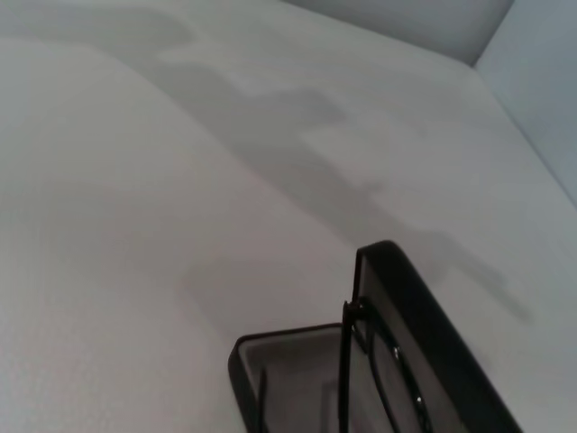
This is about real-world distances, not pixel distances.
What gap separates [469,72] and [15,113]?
19.39 inches

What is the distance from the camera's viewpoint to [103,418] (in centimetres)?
20.4

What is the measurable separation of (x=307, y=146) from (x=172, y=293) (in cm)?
17.3

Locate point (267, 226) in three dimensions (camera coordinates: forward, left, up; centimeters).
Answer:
(31.5, 1.6, -0.5)

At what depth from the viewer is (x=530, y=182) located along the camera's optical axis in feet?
1.593

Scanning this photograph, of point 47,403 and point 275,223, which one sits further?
point 275,223

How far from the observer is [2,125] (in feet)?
0.954

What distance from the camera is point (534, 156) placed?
53.0 centimetres

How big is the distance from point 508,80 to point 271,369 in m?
0.476

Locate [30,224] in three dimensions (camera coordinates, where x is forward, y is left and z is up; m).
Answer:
(0.256, 0.123, -0.003)

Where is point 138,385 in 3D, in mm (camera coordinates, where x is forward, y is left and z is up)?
(218, 62, -66)

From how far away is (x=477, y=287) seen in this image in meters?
0.352

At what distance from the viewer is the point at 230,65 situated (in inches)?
16.85

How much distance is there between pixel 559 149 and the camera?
1.675ft

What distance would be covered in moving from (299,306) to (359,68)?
310 mm

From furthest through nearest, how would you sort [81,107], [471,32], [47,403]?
[471,32] → [81,107] → [47,403]

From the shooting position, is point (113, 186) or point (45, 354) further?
point (113, 186)

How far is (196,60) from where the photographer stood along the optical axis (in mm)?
412

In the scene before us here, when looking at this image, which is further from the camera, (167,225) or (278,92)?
(278,92)

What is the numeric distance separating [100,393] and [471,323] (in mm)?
213

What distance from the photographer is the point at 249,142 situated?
367 millimetres

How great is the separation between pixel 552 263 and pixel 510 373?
0.127 meters

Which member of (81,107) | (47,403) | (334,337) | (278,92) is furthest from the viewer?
(278,92)
